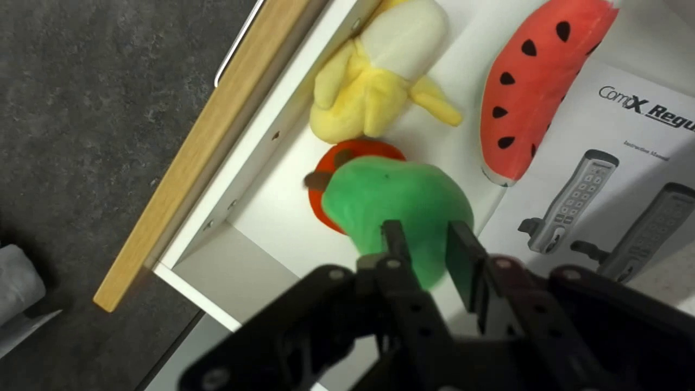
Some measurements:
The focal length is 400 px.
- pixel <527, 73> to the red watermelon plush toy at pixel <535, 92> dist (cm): 1.4
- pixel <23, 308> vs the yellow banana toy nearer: yellow banana toy
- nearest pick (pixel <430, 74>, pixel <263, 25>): pixel <263, 25>
